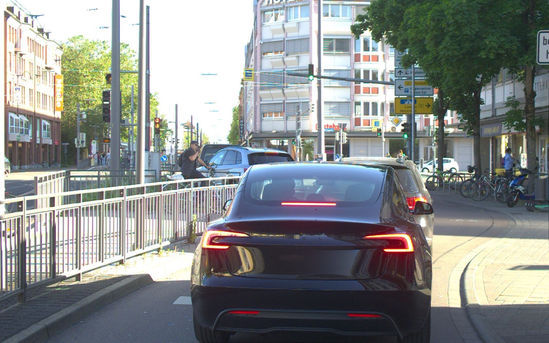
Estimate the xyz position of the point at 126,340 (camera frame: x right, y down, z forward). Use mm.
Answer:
(-1194, 1401, 8009)

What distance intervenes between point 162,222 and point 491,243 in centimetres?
626

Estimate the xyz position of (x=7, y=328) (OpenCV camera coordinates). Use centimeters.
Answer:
(-209, 126, 772)

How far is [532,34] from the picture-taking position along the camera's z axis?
28.7 meters

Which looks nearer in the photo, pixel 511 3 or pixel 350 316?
pixel 350 316

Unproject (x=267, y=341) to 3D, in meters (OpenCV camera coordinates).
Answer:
(-0.04, 1.22, 6.91)

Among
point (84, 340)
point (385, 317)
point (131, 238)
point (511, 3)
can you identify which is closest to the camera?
point (385, 317)

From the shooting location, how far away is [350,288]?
678cm

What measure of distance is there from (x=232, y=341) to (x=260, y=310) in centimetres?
78

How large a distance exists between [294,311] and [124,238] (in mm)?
5035

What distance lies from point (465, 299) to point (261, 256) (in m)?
4.19

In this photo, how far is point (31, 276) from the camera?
29.4 ft

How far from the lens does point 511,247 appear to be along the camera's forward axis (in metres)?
15.9

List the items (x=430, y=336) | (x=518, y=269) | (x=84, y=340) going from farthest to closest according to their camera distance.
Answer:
(x=518, y=269) → (x=84, y=340) → (x=430, y=336)

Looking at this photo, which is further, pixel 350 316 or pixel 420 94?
pixel 420 94

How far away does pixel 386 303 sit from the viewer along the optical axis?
22.5 ft

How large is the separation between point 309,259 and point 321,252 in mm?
101

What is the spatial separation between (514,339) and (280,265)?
2.36 meters

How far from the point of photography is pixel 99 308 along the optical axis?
356 inches

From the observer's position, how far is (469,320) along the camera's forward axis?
918cm

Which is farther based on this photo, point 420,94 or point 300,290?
point 420,94

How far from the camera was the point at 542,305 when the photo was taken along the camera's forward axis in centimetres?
985

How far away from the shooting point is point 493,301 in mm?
10197
